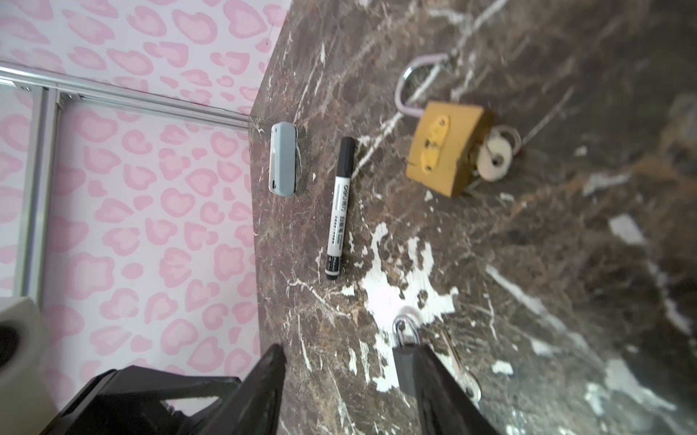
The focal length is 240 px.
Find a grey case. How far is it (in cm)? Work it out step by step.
Position in the image: (283, 163)
Edge pixels: (281, 195), (284, 122)
Apparent size = √((284 − 281)² + (195 − 122)²) = 73 px
True size ≈ 10.5 cm
Distance = focal length × true size ÷ apparent size = 240 × 10.5 ÷ 73 = 34.5 cm
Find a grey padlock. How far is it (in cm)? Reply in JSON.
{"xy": [403, 357], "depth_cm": 17.9}
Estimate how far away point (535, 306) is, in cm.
12.1
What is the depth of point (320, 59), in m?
0.31
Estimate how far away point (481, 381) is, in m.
0.14
